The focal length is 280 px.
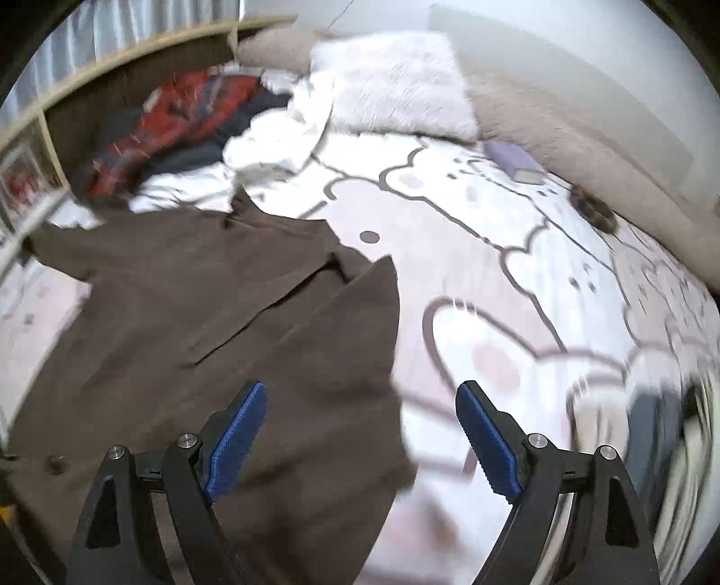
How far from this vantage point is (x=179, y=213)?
335 millimetres

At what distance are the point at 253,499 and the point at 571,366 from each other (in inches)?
13.57

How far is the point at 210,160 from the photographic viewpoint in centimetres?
38.1

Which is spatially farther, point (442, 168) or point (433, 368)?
point (442, 168)

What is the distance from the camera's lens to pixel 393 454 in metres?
0.188

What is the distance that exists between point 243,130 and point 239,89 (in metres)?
0.134

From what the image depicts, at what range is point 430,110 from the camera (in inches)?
19.24

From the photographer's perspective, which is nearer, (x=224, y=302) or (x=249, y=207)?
(x=224, y=302)

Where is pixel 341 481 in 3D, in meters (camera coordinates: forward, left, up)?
(0.176, 0.016, -0.128)

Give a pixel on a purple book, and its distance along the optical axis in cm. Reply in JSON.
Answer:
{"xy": [513, 162], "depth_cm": 48.2}

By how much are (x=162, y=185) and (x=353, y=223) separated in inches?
12.66

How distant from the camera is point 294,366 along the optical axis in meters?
0.224

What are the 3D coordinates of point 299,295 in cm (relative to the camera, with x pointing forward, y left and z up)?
(26.7, 6.3, 1.3)

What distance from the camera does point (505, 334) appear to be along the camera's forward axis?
271mm

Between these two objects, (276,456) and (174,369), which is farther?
(174,369)

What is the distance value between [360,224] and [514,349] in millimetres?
239

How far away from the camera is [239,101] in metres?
0.421

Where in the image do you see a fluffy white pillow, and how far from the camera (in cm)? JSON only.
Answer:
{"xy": [396, 81], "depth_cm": 46.2}

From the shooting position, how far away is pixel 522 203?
428 millimetres
